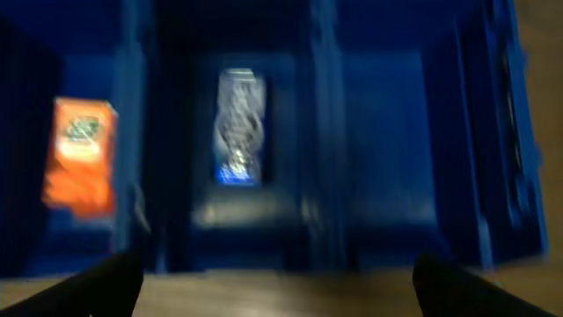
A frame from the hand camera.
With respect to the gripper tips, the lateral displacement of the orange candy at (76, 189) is 12.2 centimetres to the left.
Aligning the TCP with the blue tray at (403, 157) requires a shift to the right.
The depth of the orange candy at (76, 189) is 17.0 centimetres.
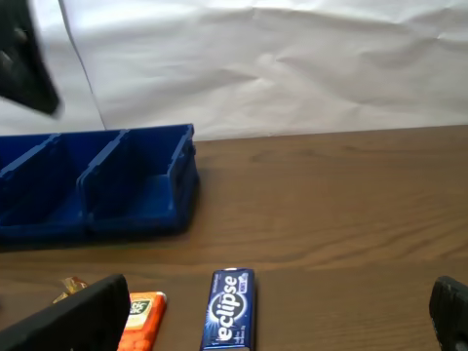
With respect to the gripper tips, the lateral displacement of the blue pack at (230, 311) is 4.4 centimetres to the left.
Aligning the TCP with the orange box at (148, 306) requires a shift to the left.
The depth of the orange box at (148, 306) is 27.3 centimetres.
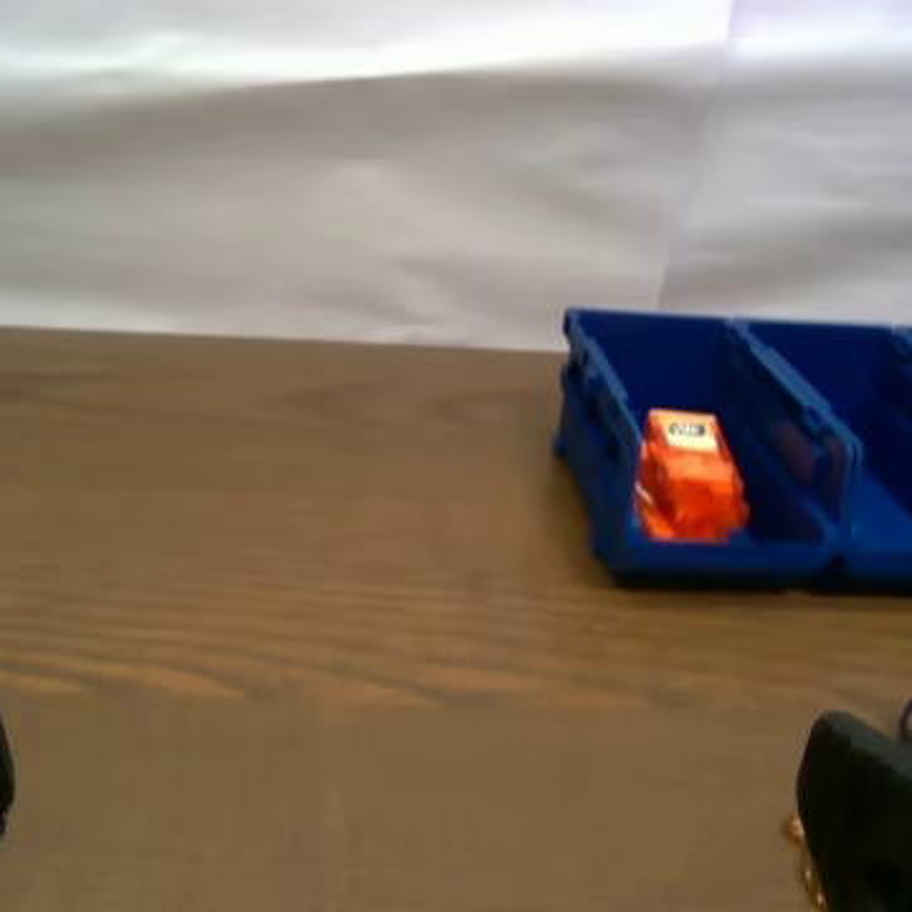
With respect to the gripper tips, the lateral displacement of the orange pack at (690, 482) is 12.7 centimetres to the right.
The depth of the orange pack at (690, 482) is 39.4 centimetres.
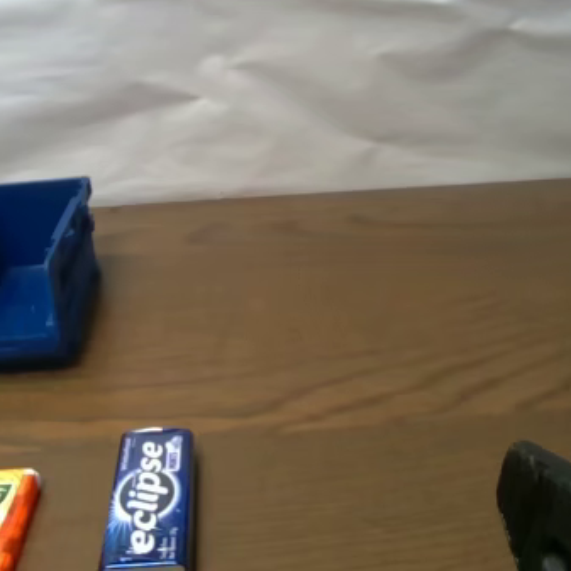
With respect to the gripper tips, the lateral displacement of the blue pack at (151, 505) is 4.4 centimetres to the left.
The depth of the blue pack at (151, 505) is 25.7 centimetres.
